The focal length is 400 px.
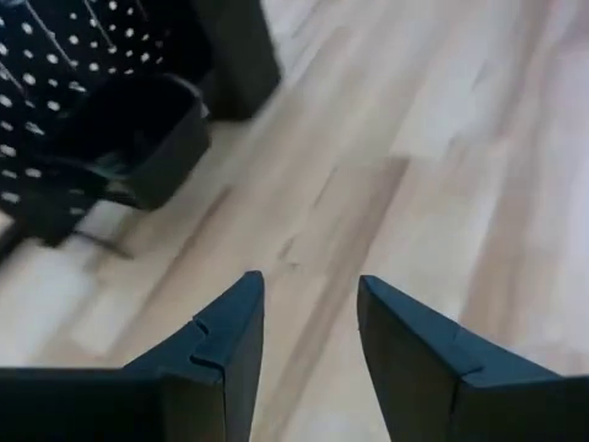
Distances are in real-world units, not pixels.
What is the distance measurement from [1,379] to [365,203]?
0.287 metres

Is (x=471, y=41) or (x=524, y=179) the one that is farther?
(x=471, y=41)

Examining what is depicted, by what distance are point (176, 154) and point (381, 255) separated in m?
0.161

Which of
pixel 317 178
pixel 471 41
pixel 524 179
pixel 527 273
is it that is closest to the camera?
pixel 527 273

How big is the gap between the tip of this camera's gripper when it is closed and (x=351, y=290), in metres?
0.165

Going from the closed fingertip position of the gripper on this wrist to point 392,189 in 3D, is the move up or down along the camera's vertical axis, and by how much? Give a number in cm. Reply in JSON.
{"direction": "up", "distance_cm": 4.4}

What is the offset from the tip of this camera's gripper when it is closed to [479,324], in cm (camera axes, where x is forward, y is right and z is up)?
(12.5, 10.2, -4.0)

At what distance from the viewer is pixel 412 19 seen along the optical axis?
1.411 ft

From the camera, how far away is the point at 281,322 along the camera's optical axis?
0.269 metres

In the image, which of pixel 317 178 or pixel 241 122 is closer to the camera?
pixel 317 178

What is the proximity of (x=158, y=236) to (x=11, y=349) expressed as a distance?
0.505 ft

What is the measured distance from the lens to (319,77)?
41.7 centimetres

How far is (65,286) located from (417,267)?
0.983ft

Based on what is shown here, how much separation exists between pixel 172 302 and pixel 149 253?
0.197 ft

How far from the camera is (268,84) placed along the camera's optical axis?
41.2 centimetres

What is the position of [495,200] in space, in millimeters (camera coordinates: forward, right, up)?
(278, 137, 14)

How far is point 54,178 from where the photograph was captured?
322 mm

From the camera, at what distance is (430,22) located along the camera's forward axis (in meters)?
0.418

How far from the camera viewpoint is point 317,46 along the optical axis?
45.4 cm

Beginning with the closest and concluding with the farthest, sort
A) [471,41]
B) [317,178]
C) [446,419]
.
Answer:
[446,419], [317,178], [471,41]

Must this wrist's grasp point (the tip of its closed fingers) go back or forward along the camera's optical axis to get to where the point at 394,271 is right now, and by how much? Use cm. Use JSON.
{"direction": "forward", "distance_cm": 15.8}

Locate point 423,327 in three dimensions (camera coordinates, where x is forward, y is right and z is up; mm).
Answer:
(74, 24, -20)

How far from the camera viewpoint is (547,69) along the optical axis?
33.4 centimetres

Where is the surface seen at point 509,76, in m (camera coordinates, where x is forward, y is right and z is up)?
(0.342, 0.181, 0.121)

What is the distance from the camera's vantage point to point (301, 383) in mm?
243

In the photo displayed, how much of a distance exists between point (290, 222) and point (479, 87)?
7.83 inches

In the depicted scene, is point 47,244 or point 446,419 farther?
point 47,244
